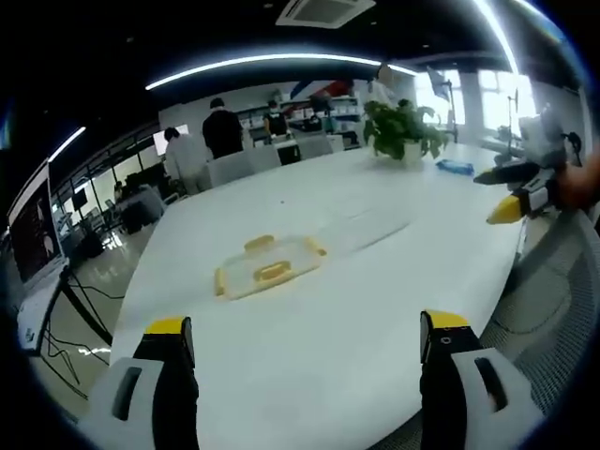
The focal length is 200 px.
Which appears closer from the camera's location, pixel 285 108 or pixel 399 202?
pixel 399 202

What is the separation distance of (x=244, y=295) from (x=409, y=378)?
0.837 feet

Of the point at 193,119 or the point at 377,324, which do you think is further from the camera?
the point at 193,119

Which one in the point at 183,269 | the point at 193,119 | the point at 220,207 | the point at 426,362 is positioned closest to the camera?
the point at 426,362

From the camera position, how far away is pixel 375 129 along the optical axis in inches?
28.68

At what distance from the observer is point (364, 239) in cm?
37.0

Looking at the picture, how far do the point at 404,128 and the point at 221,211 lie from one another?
75.2 cm

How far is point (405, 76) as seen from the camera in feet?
13.099

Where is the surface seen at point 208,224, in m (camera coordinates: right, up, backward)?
(-0.307, 0.001, -0.571)

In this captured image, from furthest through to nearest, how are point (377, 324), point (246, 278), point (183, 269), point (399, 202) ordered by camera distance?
point (399, 202) > point (183, 269) > point (246, 278) > point (377, 324)

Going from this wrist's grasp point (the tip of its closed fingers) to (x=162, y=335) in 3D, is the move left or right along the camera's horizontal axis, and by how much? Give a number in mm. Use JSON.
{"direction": "left", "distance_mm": 70}

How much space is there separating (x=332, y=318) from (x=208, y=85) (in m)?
5.198

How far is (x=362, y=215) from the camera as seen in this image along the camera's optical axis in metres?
0.455

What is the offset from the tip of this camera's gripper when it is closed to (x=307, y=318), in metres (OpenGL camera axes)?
(0.003, -0.071, -0.113)

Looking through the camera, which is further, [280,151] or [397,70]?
[397,70]

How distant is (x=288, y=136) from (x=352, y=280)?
4.184 metres

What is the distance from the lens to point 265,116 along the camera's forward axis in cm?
377.8

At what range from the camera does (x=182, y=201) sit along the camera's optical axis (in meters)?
0.985

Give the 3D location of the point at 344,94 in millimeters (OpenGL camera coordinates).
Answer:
(1146, 3919, -4962)

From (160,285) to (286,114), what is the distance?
17.177 ft

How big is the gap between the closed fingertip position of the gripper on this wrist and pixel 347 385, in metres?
0.122

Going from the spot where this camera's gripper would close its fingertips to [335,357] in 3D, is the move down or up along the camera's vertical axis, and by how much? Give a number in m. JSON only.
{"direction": "down", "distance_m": 0.095}

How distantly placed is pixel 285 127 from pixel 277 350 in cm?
431.8

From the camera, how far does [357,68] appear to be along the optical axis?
4291 mm

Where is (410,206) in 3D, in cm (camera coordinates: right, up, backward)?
(26.1, 4.5, -45.1)

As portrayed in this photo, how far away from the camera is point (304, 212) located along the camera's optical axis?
520 millimetres

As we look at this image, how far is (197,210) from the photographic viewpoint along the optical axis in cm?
73.2
